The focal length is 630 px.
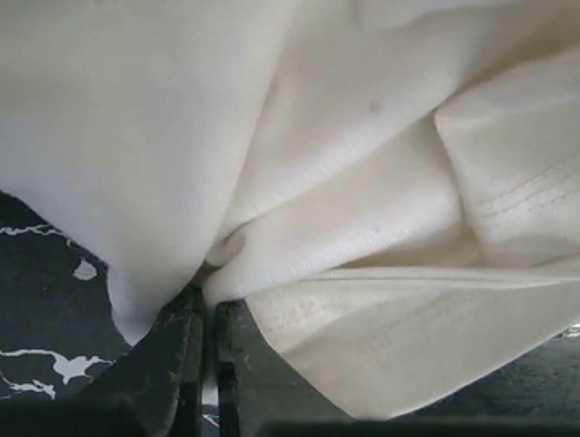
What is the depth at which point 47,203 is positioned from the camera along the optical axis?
123mm

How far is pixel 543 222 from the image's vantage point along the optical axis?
5.38 inches

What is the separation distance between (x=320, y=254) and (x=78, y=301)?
0.061 meters

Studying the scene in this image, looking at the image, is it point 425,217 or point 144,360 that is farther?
point 425,217

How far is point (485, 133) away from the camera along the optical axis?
0.132 m

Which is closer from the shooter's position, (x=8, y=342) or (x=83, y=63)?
(x=83, y=63)

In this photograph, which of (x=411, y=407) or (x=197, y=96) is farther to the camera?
(x=411, y=407)

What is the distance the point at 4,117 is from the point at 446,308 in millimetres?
106

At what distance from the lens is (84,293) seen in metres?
0.149

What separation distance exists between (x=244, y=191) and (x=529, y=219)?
0.195 ft

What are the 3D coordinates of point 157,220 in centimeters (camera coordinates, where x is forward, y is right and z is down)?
(12.6, -2.7, 0.1)

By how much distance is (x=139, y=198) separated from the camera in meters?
0.124

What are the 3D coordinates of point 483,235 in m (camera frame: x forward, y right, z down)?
(0.140, 0.041, 0.004)

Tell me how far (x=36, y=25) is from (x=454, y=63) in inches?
3.11

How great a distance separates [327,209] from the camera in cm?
13.6

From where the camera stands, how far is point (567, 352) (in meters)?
0.190

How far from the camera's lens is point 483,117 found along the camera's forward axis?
131 mm

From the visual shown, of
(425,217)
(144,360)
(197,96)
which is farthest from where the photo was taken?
(425,217)

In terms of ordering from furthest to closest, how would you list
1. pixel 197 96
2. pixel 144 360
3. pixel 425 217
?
pixel 425 217
pixel 197 96
pixel 144 360

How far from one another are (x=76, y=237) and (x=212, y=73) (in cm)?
4.4

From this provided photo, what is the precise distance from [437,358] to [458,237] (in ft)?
0.107

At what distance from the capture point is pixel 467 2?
12.2cm

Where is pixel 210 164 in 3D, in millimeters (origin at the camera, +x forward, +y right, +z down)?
(123, -16, -11)
